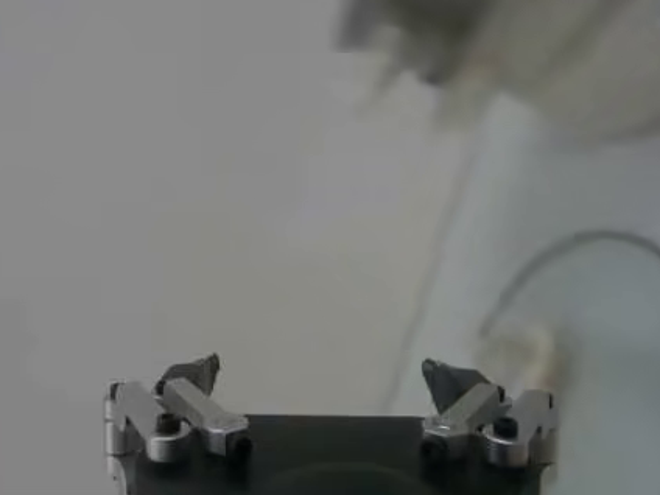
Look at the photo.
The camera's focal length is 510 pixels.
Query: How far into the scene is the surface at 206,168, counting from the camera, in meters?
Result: about 0.609m
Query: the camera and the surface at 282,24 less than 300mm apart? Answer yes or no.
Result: no
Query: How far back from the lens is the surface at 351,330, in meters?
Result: about 0.674m
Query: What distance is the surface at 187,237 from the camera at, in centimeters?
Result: about 62.0cm
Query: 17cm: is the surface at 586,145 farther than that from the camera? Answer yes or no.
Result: yes
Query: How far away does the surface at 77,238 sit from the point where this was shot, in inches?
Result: about 23.7in
